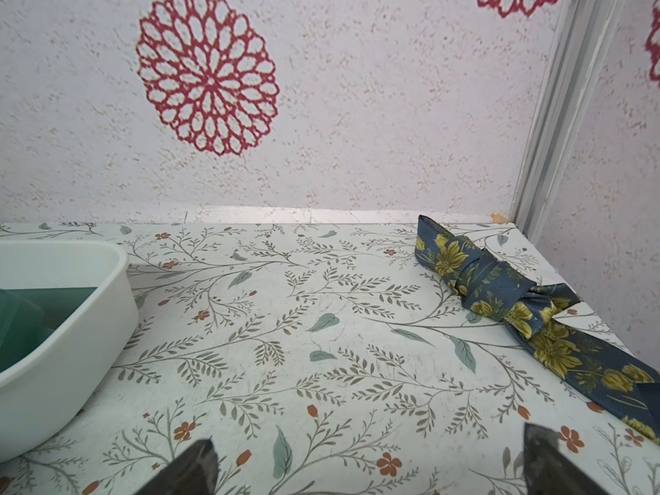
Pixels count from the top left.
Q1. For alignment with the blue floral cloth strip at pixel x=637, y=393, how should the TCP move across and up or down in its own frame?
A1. right by 8 inches, then down by 4 inches

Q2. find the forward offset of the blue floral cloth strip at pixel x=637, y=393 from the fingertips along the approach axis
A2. roughly 5 inches

